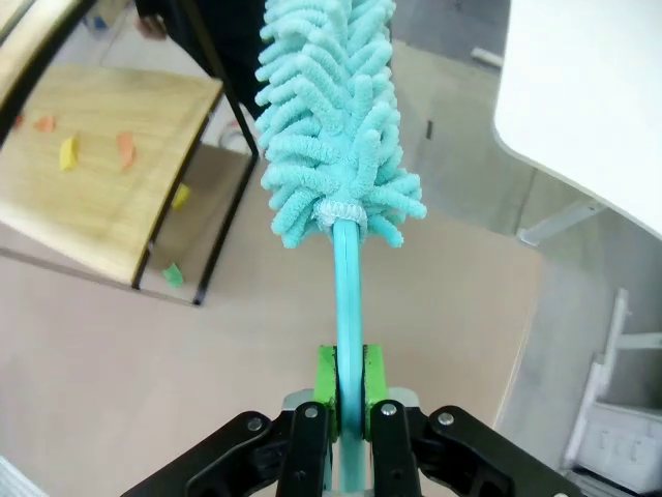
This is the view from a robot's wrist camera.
**Question:** Depth comparison between the spot at (485, 31) and the spot at (101, 258): which is farther?
**Answer:** The spot at (485, 31).

**Question:** dist the spot at (101, 258) to the spot at (167, 180)?
**Answer:** 0.087m.

**Question:** Determine the distance from the spot at (388, 377) to the spot at (164, 390).
**Answer:** 0.272m.

**Question:** Distance to the spot at (164, 390) exceeds distance to the spot at (518, 478) by how much?
**Answer:** 0.341m.

**Question:** how far is it the spot at (485, 31) to the spot at (518, 478)
**Answer:** 2.009m.

**Question:** Compared with the spot at (388, 377), is the spot at (167, 180) closer to the camera? Yes or no?
**Answer:** Yes.

**Question:** What's the z-distance of the spot at (126, 47) from the camera?
**Answer:** 1.578m.

